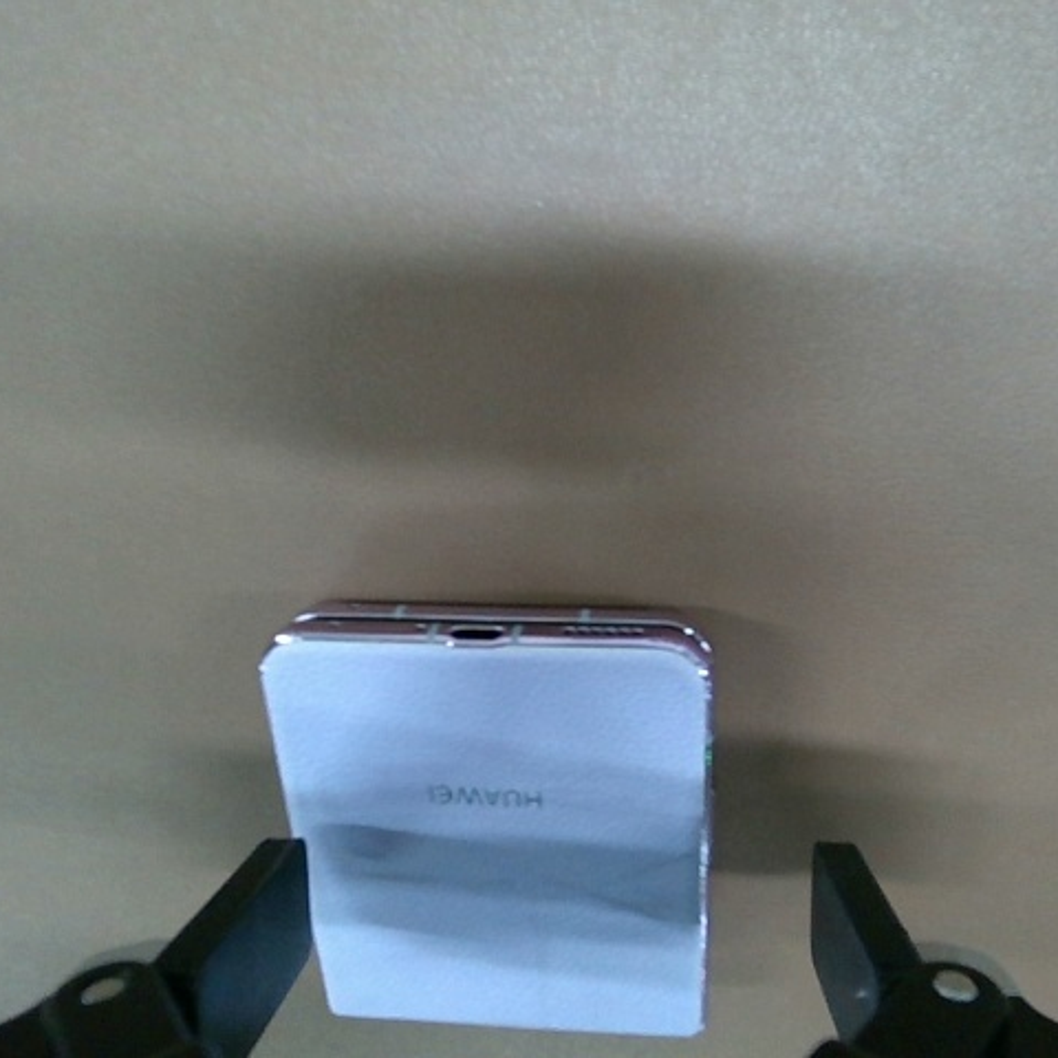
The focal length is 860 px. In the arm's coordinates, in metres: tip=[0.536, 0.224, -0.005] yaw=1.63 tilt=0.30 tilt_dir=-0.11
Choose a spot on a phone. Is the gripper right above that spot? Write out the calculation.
Phone: at (499, 765)
Where the gripper would land: (561, 861)
Gap right in the picture ≈ -0.007 m
Gap up in the picture ≈ 0.032 m
Picture right, in the arm's axes = (cos(yaw), sin(yaw)) = (cos(1.63), sin(1.63)) = (-0.059, 0.998)
Picture up, in the arm's axes = (-sin(yaw), cos(yaw)) = (-0.998, -0.059)
Move = gap right × picture right + gap up × picture up = -0.007 × (-0.059, 0.998) + 0.032 × (-0.998, -0.059) = (-0.032, -0.009) m
Target = tip + move = (0.536, 0.224) + (-0.032, -0.009) = (0.504, 0.215) m
Length of the move = √((-0.032)² + (-0.009)²) = 0.033 m
Lined up (within 0.02 m)? 0.033 ≥ 0.02, so no
